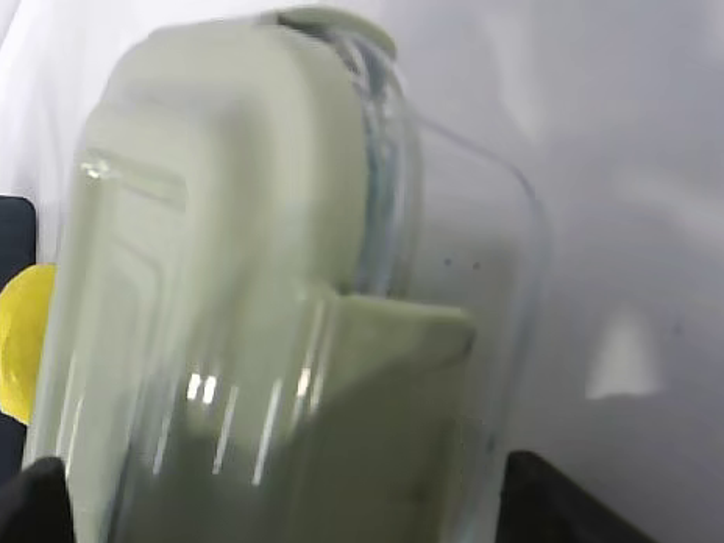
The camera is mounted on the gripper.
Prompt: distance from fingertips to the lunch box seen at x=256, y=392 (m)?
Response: Approximately 0.036 m

